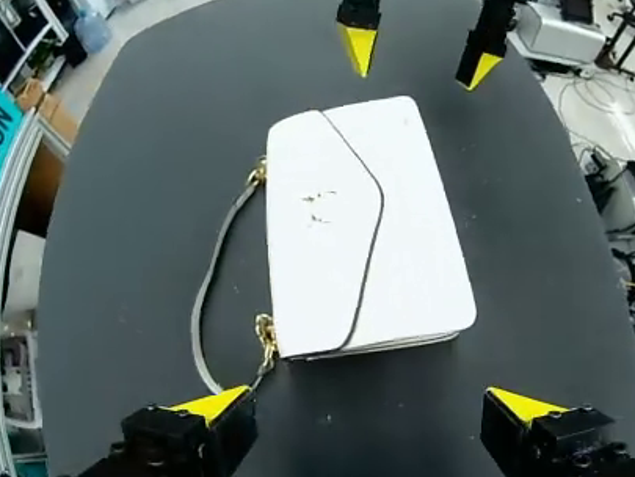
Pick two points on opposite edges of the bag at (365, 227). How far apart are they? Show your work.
True size ≈ 13.8 cm
Edges: (266, 244), (452, 213)
Apparent size = sqrt((452 - 266)^2 + (244 - 213)^2) = 189 px
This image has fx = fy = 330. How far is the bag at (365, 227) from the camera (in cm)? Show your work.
Distance from the camera = focal length * true size / apparent size = 330 * 13.8 / 189 = 24.1 cm
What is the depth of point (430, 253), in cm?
22.5
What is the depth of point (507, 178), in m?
0.304
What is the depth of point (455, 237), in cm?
22.8
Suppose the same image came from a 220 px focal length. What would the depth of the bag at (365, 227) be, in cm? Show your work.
Distance from the camera = focal length * true size / apparent size = 220 * 13.8 / 189 = 16.1 cm
